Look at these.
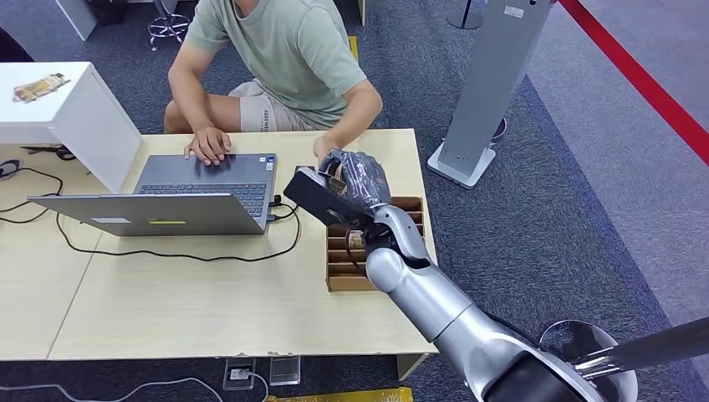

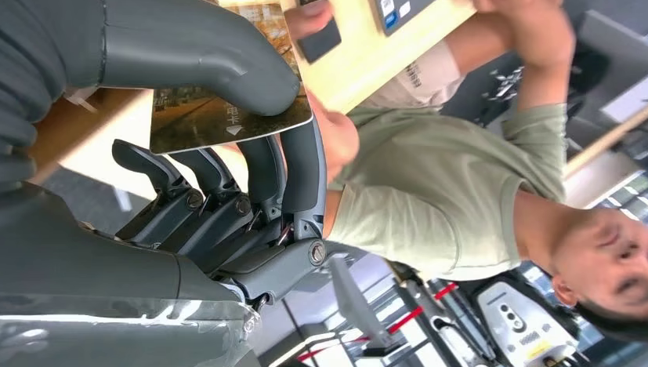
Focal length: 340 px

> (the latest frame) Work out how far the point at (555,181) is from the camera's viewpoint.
23.8 inches
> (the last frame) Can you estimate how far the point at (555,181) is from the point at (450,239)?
9.6 inches
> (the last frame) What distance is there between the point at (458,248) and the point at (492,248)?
2.5 inches
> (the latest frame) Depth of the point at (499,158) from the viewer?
24.1 inches
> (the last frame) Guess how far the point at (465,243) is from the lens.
21.5 inches
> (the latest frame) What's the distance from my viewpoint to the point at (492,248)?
22.0 inches
